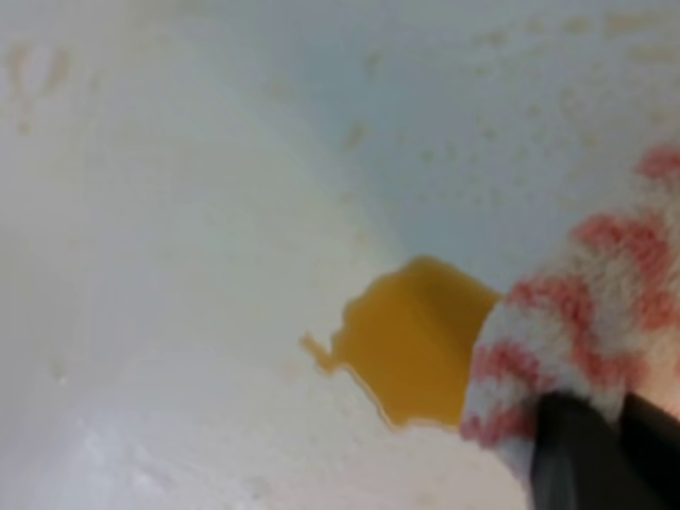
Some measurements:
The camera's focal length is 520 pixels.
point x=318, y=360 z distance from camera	17.7 cm
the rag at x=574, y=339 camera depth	9.2 cm
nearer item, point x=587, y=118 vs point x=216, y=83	point x=587, y=118
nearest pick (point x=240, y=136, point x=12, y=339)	point x=240, y=136
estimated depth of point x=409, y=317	16.6 cm
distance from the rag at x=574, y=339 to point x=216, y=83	14.5 cm
